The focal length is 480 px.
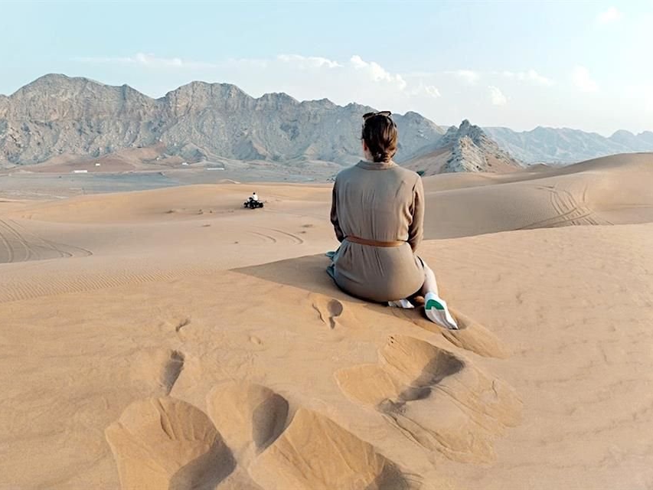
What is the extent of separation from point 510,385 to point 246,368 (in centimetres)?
180

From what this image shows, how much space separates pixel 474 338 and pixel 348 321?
1.04 metres

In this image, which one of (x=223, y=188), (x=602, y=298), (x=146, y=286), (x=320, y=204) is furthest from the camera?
(x=223, y=188)

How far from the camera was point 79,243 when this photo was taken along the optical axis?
33.4ft

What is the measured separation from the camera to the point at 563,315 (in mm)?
4590

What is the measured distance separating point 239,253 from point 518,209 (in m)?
10.4

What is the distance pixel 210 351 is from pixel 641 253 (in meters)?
6.79

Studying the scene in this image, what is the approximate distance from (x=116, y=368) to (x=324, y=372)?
3.92 ft

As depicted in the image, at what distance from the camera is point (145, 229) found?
11.3m

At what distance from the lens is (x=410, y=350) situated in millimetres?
3437

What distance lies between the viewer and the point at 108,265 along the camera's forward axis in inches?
167

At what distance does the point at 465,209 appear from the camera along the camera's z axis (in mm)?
14367

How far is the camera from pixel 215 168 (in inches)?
3094

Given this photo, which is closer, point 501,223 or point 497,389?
point 497,389

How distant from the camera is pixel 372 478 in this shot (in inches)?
89.5

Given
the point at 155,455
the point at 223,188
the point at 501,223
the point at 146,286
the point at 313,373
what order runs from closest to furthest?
the point at 155,455, the point at 313,373, the point at 146,286, the point at 501,223, the point at 223,188

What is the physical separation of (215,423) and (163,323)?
1.03 metres

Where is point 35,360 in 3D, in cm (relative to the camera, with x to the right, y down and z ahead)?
(-161, 64, 259)

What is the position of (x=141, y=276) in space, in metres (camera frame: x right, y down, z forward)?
(-1.53, 0.26, 3.89)

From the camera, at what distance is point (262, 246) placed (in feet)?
26.5

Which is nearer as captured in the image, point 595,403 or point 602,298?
point 595,403

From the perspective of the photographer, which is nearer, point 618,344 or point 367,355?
point 367,355

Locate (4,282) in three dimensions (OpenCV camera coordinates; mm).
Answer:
(-2403, 283, 3493)
